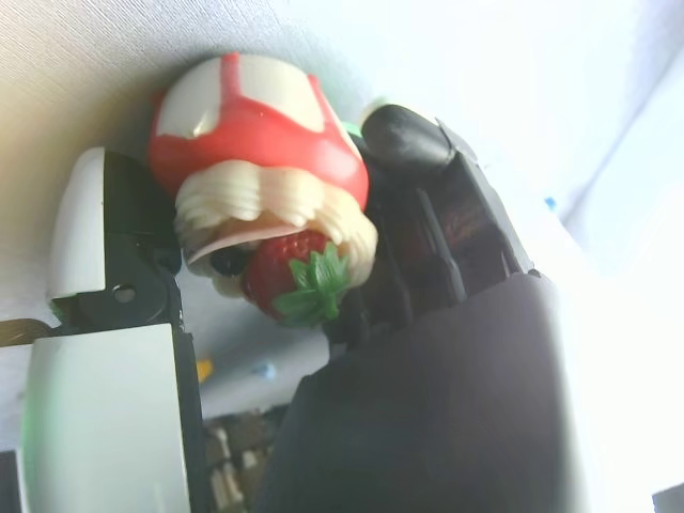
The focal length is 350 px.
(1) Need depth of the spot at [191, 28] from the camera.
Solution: 8.8cm
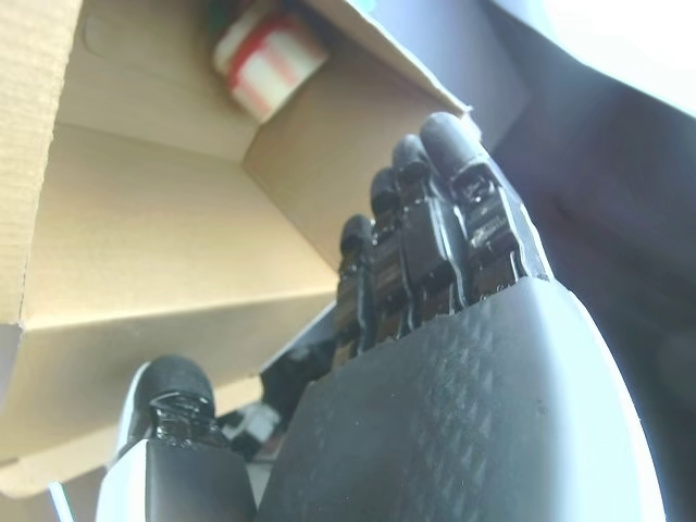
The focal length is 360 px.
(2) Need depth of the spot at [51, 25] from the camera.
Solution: 7.4cm
